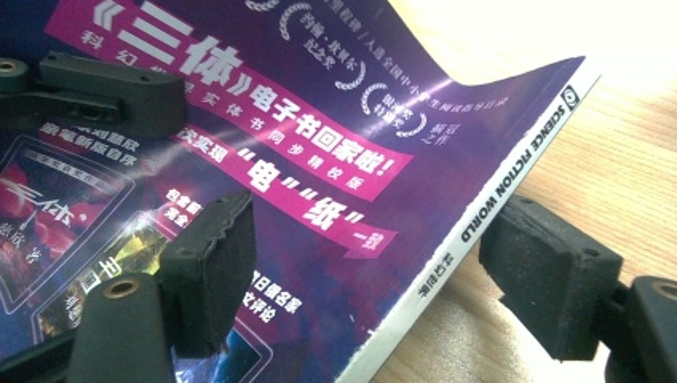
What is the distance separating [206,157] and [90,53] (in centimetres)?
5.0

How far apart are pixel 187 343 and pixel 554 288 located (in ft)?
0.23

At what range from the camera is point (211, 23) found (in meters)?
0.11

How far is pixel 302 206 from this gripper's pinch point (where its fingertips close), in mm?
25

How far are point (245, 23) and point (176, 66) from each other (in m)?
0.03

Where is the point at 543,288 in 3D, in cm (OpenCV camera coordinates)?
(4.1, 1.9, 6.8)

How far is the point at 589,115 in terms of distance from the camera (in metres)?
0.15

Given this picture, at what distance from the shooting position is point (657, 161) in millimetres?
130

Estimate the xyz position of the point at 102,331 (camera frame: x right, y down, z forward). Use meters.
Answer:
(-0.032, 0.019, 0.047)

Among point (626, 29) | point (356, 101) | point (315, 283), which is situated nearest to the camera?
point (315, 283)

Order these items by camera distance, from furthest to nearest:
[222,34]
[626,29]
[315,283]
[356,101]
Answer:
1. [626,29]
2. [356,101]
3. [222,34]
4. [315,283]

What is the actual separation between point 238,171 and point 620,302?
11.6 cm

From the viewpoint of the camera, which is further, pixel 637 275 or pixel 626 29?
pixel 626 29

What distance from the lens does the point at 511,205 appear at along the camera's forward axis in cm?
8.0

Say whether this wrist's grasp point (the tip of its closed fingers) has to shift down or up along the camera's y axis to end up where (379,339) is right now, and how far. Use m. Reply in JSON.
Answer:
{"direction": "down", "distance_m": 0.020}

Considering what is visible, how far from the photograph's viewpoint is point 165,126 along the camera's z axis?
125mm

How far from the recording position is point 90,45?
115mm

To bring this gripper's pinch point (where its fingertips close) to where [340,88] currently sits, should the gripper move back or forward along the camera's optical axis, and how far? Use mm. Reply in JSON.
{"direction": "forward", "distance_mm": 22}

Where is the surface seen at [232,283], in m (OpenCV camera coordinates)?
(-0.023, 0.020, 0.075)

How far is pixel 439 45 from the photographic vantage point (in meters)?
0.20

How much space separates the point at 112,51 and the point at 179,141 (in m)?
0.04

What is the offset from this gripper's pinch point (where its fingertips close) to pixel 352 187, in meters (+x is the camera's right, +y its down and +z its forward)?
(-0.004, -0.008, 0.012)

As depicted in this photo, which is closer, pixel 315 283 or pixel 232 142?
pixel 315 283

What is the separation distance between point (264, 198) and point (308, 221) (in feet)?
0.07

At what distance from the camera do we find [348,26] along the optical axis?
0.12 metres

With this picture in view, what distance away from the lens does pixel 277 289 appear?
9.8 cm

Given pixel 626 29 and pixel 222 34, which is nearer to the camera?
pixel 222 34
